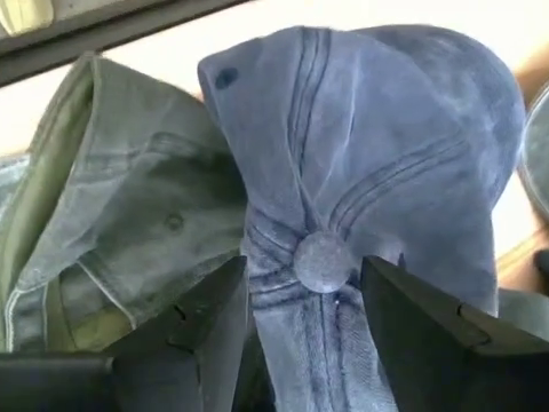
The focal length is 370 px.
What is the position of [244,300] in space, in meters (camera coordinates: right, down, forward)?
(-0.008, 0.024, 0.095)

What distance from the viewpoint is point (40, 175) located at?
133 millimetres

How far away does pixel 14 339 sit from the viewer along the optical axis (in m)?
0.158

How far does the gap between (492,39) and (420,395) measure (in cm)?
27.8

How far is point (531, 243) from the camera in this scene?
267 millimetres

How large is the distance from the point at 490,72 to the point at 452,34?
3.1 centimetres

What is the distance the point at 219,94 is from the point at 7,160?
0.256 feet

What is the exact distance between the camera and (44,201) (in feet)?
0.453

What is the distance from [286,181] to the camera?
0.126 m

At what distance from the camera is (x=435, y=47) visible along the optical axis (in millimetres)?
203

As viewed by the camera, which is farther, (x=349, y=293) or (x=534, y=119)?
(x=534, y=119)

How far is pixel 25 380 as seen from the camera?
0.035 m

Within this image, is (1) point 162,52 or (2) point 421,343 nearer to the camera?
(2) point 421,343

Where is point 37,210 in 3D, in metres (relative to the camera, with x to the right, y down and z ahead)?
(-0.090, 0.002, 0.139)

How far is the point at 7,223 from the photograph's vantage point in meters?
0.140

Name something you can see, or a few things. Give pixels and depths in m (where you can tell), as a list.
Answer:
- top button (323,262): 0.120 m
- washed blue cap (359,149)
- olive cap (108,229): 0.166 m

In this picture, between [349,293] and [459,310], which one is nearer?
[459,310]

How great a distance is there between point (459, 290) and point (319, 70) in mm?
124
